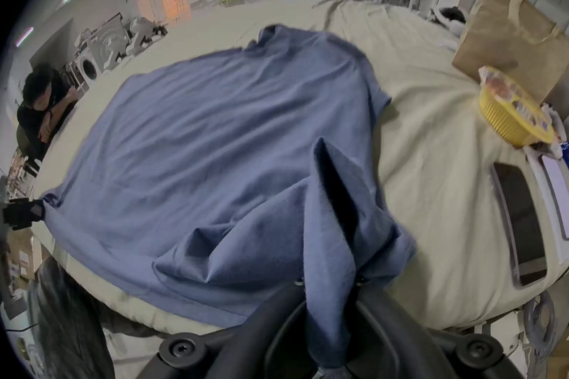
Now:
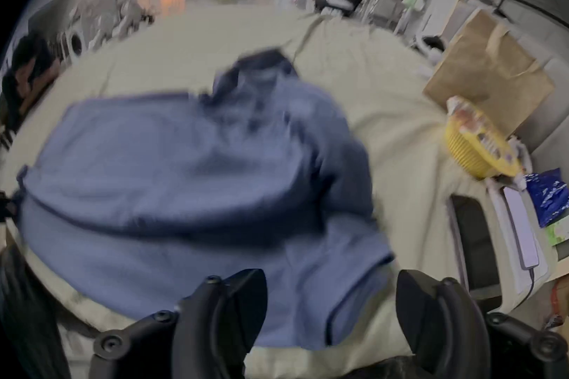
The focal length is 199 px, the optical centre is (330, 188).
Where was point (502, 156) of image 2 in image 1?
[538, 123]
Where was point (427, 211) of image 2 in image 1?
[473, 180]
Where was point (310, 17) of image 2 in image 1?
[324, 4]
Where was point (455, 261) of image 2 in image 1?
[503, 231]
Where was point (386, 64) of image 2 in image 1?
[410, 40]
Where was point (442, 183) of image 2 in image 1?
[484, 151]
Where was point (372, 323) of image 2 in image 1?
[429, 294]
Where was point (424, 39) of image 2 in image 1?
[442, 12]
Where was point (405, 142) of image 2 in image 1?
[443, 114]
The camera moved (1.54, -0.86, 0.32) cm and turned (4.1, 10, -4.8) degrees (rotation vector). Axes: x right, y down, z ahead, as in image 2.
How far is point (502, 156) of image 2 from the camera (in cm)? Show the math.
In image 1: (538, 123)
Lens distortion: too large to triangulate
Depth by eye: about 26.0 cm
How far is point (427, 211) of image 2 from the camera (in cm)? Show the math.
In image 1: (473, 180)
Lens distortion: too large to triangulate
Depth by eye: about 22.0 cm
